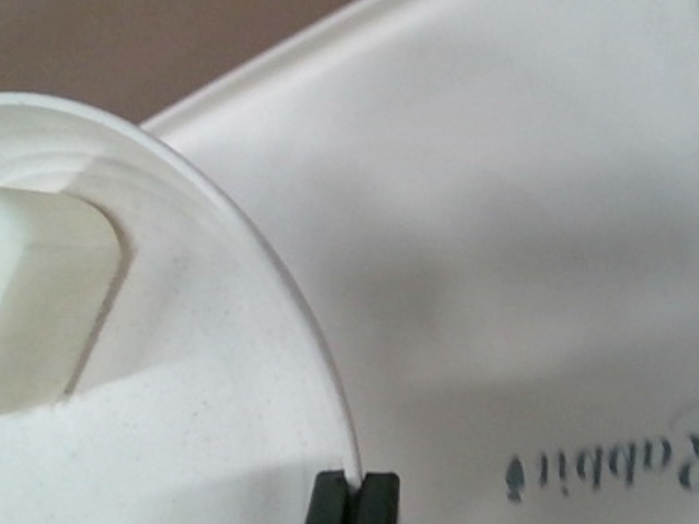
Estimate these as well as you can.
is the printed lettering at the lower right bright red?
No, it's dark blue-grey.

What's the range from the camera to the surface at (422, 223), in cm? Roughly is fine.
Looks like 25 cm.

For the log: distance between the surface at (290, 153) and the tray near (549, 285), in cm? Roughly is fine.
Close to 11 cm.

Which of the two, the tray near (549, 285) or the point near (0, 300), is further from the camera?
It's the tray.

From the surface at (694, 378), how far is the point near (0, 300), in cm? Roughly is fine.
The distance is about 19 cm.

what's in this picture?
A close wrist-camera view of a round white dish or bowl with a pale block-like object in it, next to a large whitish tray-like surface with upside-down printed text, over a brown background.

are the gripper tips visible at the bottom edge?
Yes, two dark tips show at the bottom edge.

